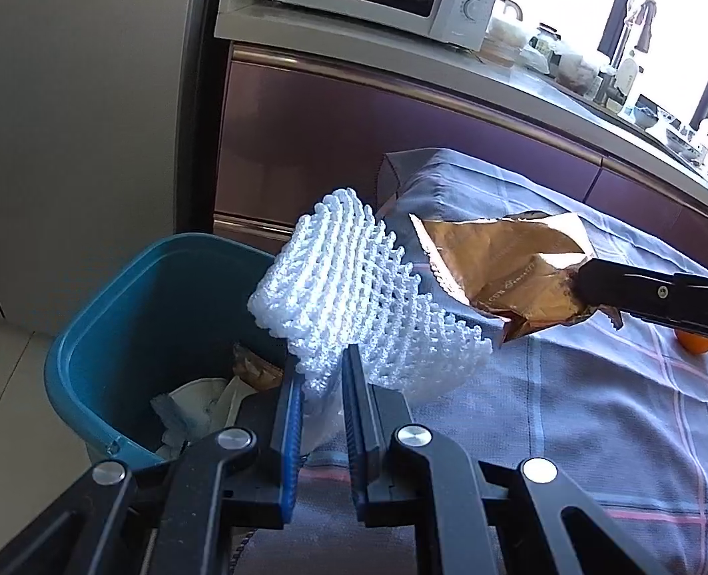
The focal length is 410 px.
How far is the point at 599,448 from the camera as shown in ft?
0.686

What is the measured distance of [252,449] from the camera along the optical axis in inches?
3.12

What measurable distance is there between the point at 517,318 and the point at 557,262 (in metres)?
0.040

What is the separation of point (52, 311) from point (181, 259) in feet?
2.350

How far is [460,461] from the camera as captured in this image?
76 mm

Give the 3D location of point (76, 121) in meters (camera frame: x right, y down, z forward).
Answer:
(-0.425, -0.250, 0.488)

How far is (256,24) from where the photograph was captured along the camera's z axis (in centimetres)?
50.6

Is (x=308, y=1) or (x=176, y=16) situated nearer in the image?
(x=176, y=16)

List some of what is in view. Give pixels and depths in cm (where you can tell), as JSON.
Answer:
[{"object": "orange", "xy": [693, 342]}, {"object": "blue trash bin", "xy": [103, 357], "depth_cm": 26.9}, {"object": "gold snack wrapper", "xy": [503, 267], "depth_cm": 18.1}, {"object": "white foam fruit net", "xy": [356, 310]}, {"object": "grey fridge", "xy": [50, 57], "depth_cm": 40.8}, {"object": "grey-blue plaid cloth", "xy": [583, 424], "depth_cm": 22.0}]

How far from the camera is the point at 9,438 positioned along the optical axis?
653mm

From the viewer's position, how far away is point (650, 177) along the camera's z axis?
71.7cm

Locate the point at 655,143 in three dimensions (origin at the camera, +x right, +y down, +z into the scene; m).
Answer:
(1.071, -0.467, 1.086)

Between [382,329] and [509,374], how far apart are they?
124 mm

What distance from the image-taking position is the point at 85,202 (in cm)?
58.9

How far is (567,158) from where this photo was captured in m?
0.682

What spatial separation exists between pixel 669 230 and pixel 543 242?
0.955m

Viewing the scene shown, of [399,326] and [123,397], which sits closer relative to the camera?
[399,326]

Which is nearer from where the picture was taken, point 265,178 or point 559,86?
point 265,178
